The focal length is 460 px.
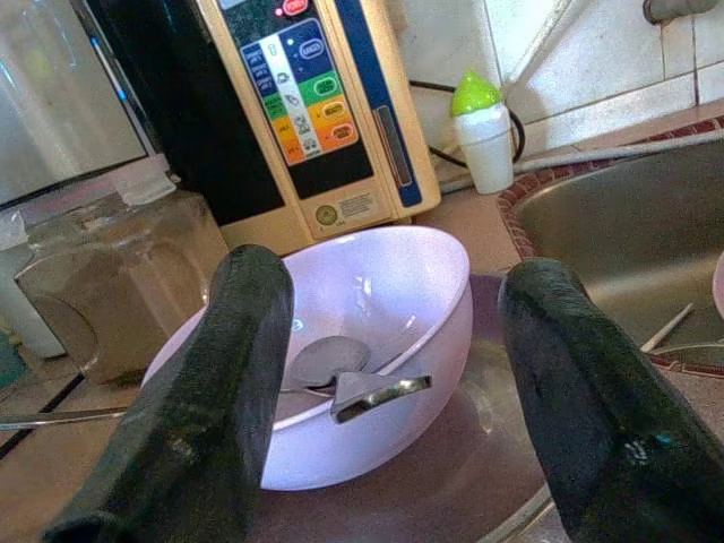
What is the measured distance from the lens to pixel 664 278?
44.8cm

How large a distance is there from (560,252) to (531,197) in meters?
0.06

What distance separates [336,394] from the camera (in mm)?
134

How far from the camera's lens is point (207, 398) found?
0.06 metres

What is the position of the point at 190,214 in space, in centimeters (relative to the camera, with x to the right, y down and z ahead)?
(-13.1, -4.5, 34.2)

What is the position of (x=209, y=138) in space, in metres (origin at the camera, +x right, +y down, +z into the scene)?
(-0.135, -0.118, 0.396)

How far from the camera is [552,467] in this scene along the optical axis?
0.255ft

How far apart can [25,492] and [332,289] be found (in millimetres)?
215

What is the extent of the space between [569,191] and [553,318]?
41.0 centimetres

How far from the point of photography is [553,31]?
47.4 cm

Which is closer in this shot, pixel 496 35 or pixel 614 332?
pixel 614 332

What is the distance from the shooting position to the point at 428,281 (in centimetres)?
22.6

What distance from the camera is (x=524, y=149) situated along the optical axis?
521 millimetres

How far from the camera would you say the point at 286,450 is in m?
0.15

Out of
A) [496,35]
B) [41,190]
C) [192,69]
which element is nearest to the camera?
[41,190]

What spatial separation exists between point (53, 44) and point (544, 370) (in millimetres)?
353

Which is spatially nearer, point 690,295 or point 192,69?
point 192,69

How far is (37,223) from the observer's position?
11.51 inches

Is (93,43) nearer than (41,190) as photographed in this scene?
No

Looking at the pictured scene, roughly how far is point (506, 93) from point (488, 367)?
1.255 feet

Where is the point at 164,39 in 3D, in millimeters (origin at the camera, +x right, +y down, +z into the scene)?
(-162, -191, 366)

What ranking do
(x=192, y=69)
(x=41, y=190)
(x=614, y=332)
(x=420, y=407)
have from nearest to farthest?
(x=614, y=332)
(x=420, y=407)
(x=41, y=190)
(x=192, y=69)

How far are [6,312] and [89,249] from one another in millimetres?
219
